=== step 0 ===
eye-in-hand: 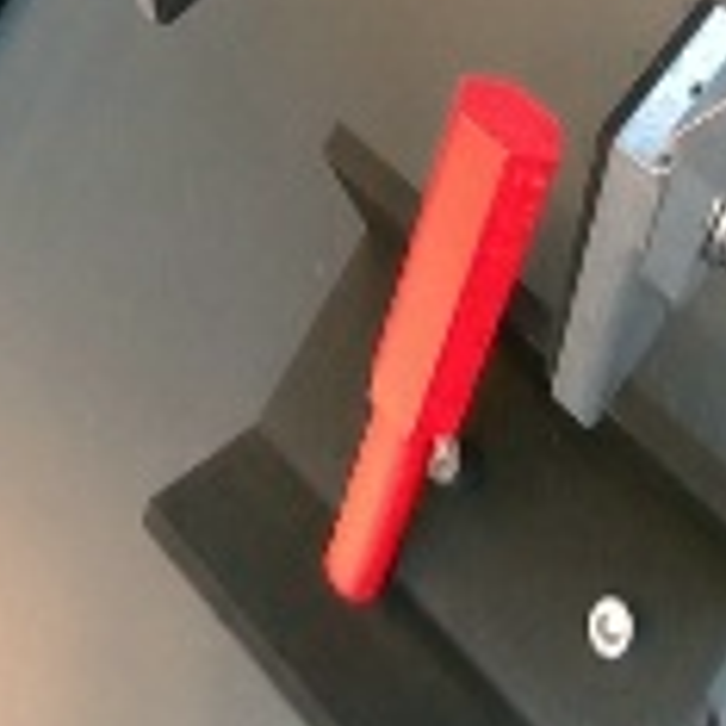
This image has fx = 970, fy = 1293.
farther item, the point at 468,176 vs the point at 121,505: point at 121,505
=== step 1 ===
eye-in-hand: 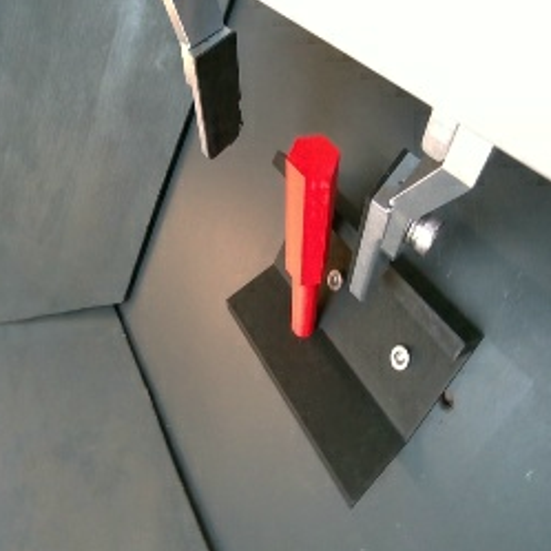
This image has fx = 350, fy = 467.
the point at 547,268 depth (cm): 15.7
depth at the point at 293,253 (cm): 17.0
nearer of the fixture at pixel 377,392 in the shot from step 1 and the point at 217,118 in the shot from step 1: point at 217,118 in the shot from step 1
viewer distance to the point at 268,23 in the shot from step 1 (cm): 26.6
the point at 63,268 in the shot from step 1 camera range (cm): 36.6
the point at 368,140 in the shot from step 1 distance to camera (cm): 21.2
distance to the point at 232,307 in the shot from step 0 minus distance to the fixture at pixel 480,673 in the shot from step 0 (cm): 4.3
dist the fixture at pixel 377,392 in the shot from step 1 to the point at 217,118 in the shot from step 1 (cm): 13.9
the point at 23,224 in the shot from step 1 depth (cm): 35.3
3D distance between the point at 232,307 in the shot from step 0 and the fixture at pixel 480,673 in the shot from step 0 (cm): 10.4
